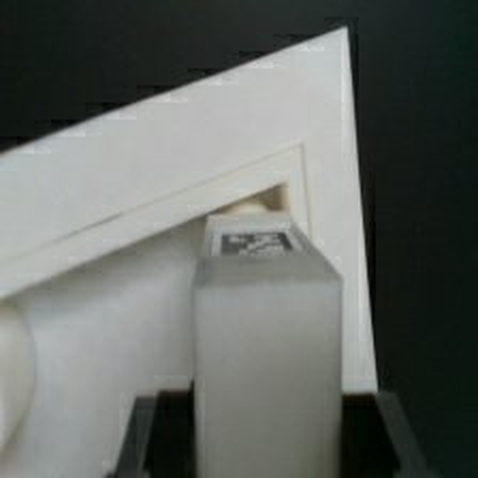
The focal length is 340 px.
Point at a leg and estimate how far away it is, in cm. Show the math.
Pixel: (267, 331)
Edges: (197, 343), (340, 343)
Size in pixels = 340 - 197 = 143 px
True size ≈ 3.0 cm
Depth = focal length · true size / size in pixels = 340 · 3.0 / 143 = 7.1 cm
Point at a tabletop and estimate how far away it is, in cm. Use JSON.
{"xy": [171, 193], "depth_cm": 12.7}
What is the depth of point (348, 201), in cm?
13.2
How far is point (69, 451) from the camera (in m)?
0.163
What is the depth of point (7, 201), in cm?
12.1
